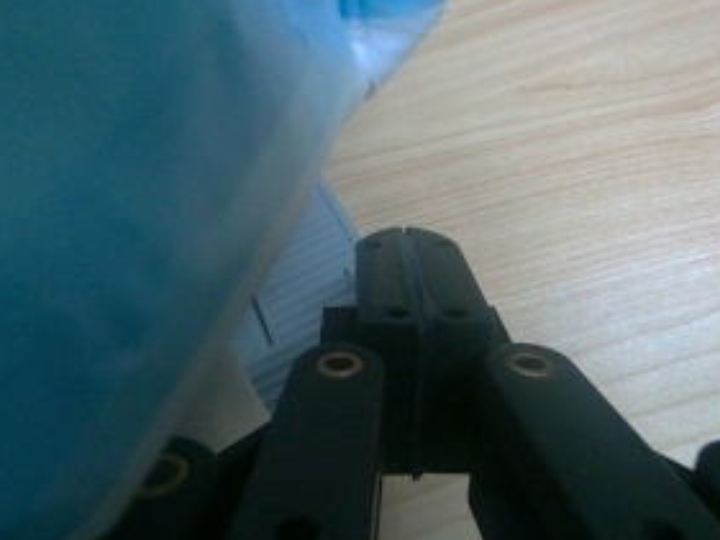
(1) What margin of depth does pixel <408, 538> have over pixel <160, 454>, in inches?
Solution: 2.3 inches, approximately.
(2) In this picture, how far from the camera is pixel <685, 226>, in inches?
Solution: Around 6.1 inches.
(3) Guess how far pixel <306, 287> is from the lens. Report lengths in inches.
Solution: Around 4.5 inches.
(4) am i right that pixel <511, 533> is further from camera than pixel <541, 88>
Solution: nope
